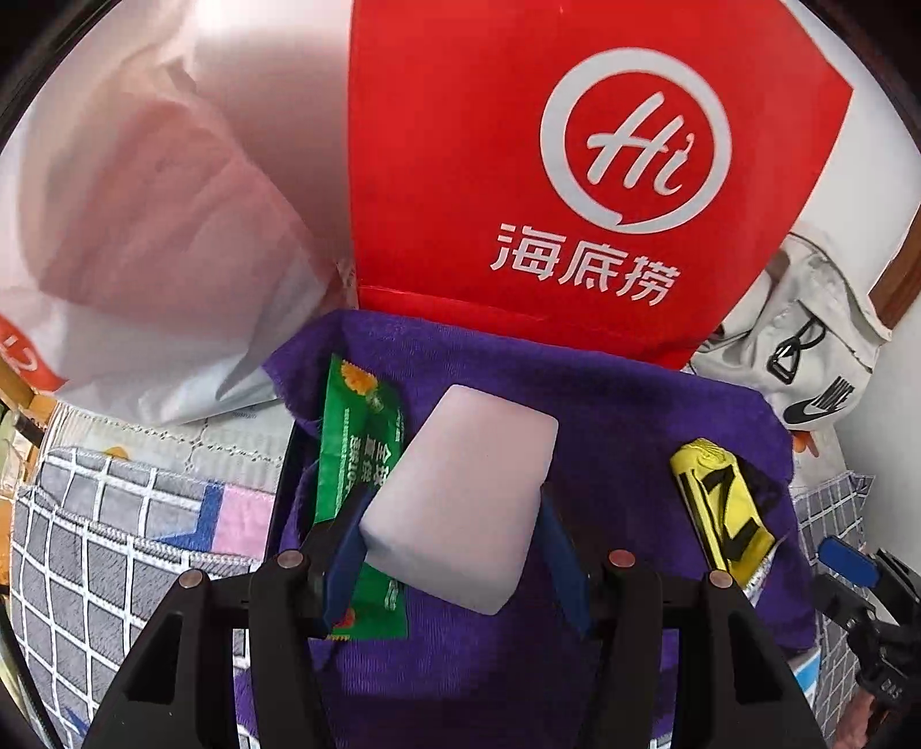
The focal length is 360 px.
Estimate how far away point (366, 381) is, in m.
0.168
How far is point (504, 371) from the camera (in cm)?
19.6
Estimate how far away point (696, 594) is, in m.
0.062
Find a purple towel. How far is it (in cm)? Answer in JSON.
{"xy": [471, 680], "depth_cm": 12.5}
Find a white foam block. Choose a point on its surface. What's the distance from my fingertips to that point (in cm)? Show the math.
Where the fingertips would meet: at (454, 492), depth ≈ 13.1 cm
White foam block: at (449, 526), depth ≈ 10.1 cm
Ahead = object depth - fingertip depth = 10.1 - 13.1 = -3.0 cm
Right of the fingertips ≈ -0.1 cm
Down from the fingertips ≈ 0.3 cm
Distance = √(ahead² + right² + down²) = √((-3.0)² + (-0.1)² + 0.3²) = 3.0 cm
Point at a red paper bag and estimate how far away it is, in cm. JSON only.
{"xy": [567, 173], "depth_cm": 11.2}
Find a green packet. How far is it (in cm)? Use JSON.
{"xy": [362, 414], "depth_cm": 15.8}
